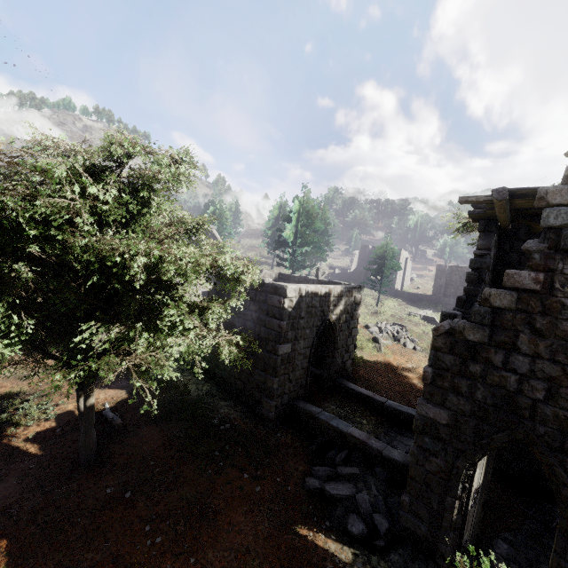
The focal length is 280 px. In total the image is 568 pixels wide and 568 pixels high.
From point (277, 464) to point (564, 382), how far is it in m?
7.40

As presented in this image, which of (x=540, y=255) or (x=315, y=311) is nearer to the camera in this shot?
(x=540, y=255)

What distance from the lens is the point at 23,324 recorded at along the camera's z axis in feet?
16.9

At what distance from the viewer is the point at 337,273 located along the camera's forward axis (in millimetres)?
45844

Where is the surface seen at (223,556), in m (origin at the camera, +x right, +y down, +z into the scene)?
(-1.28, 5.71, 5.96)

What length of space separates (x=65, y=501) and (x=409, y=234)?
255ft

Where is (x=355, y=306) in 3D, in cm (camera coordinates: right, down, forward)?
(352, 111, 1398)

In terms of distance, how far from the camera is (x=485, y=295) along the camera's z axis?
19.9 ft

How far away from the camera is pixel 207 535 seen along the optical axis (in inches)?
247

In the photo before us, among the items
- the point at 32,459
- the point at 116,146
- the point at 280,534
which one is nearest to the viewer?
the point at 116,146

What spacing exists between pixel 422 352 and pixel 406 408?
10.4m

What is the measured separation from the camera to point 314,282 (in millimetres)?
15844

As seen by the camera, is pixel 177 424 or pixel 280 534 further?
pixel 177 424

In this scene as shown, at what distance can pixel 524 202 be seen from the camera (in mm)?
6914

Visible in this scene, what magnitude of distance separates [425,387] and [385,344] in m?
13.8

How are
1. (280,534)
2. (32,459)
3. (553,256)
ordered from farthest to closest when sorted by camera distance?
(32,459) → (280,534) → (553,256)

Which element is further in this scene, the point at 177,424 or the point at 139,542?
the point at 177,424

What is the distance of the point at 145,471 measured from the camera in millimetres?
7562

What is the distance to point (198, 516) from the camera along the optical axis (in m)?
6.59

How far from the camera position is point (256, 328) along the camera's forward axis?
10.9 meters

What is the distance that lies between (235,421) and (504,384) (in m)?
8.15

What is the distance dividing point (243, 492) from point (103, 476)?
361cm

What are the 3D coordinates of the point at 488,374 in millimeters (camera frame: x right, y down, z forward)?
(4367, 1923, 6062)
